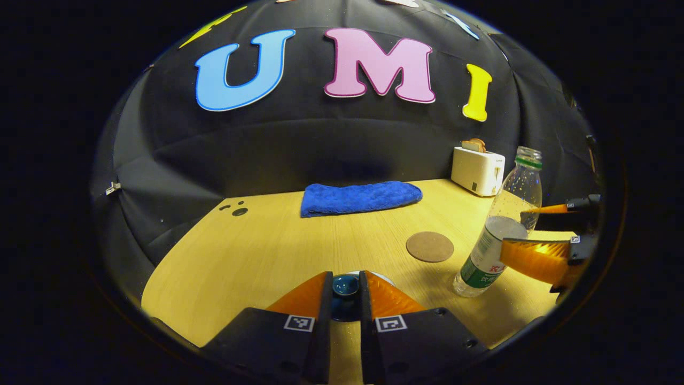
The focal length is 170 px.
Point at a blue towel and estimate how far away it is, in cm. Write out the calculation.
Pixel: (359, 197)
Opposite edges: (301, 201), (421, 191)
Size in the image = sqrt((421 - 301)^2 + (201 - 191)^2) = 120 px
Actual size: about 35.0 cm
Distance = focal length * actual size / size in the image = 170 * 35.0 / 120 = 49.6 cm
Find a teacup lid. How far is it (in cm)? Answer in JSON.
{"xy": [345, 284], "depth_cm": 12.4}
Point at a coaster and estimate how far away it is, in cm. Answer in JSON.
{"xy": [429, 246], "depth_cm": 28.9}
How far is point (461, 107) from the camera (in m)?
0.45
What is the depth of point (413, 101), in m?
0.45
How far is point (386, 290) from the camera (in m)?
0.10
